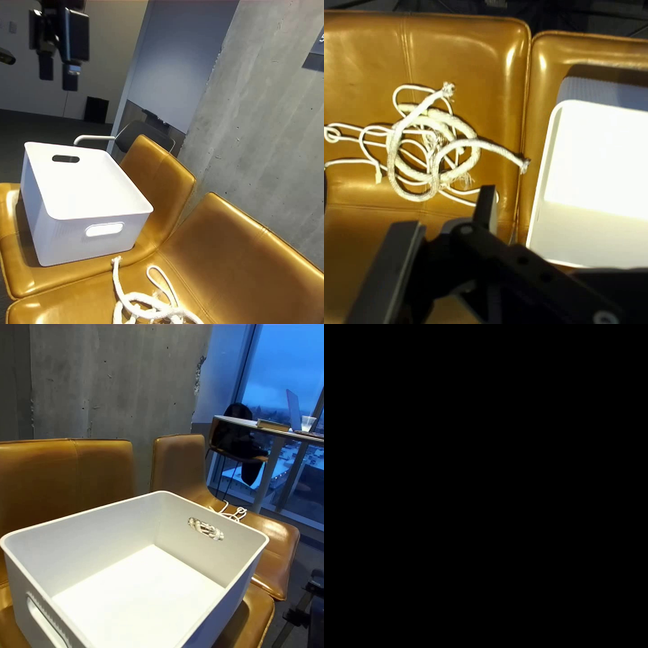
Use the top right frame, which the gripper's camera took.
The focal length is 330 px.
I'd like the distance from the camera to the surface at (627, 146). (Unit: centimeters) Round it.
58 centimeters.
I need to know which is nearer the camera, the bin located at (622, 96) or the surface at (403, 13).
The bin located at (622, 96) is nearer the lens.
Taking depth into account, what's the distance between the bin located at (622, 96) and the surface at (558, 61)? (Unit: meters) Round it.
It comes to 0.14 meters.
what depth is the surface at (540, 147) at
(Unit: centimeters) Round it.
The depth is 63 centimeters.
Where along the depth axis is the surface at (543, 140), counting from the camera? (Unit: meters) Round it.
Its depth is about 0.62 meters.
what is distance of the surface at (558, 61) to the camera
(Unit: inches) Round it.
Around 22 inches.
